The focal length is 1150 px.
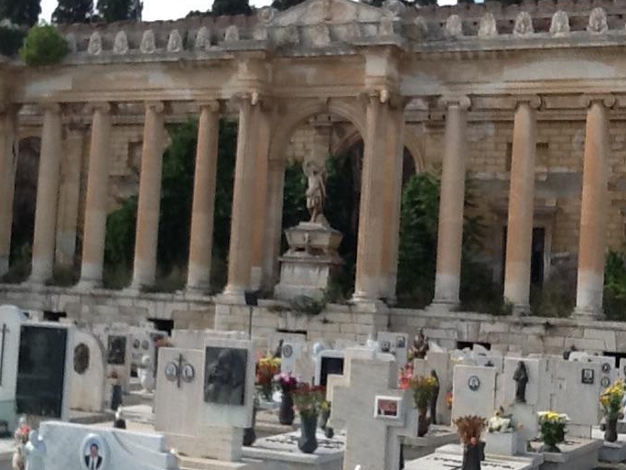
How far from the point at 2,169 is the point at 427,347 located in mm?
16850

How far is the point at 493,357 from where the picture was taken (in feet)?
61.2

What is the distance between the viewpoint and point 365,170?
29435 millimetres

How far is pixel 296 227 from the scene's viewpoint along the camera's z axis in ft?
98.4

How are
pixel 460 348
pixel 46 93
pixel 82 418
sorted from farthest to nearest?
pixel 46 93 > pixel 460 348 > pixel 82 418

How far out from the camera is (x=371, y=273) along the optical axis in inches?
1139

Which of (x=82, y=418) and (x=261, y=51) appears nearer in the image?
(x=82, y=418)

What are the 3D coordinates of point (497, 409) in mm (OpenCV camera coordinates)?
(2356, 2234, 14631)

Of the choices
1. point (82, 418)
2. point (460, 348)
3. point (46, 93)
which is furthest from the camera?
point (46, 93)

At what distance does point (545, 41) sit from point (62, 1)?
124 feet

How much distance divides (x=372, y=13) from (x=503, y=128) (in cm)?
964

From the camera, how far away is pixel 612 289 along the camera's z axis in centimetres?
3037

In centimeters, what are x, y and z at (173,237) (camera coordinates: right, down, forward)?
(-447, 9, 3693)

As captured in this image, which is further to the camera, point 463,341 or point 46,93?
point 46,93

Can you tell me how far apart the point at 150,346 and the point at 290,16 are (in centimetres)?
1127

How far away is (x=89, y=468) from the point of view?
24.7 feet

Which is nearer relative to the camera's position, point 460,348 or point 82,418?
point 82,418

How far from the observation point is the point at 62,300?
107 feet

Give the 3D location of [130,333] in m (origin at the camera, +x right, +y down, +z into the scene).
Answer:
(-3.66, 1.98, 23.13)

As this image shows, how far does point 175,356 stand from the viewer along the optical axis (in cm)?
1289

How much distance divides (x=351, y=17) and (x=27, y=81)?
34.6 feet

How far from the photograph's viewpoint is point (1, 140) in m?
34.5

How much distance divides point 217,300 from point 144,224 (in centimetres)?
375
